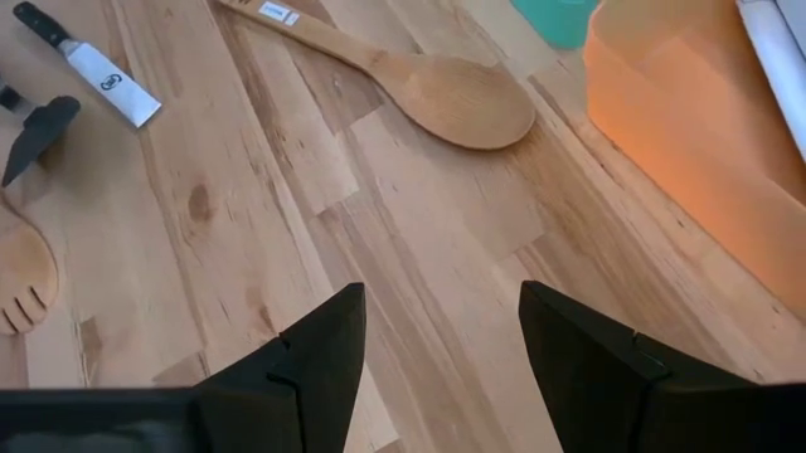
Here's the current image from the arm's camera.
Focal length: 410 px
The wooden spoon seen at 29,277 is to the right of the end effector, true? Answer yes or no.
no
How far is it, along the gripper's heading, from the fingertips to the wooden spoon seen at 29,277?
16.8 centimetres
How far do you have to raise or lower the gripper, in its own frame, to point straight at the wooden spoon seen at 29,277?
8.2 centimetres down
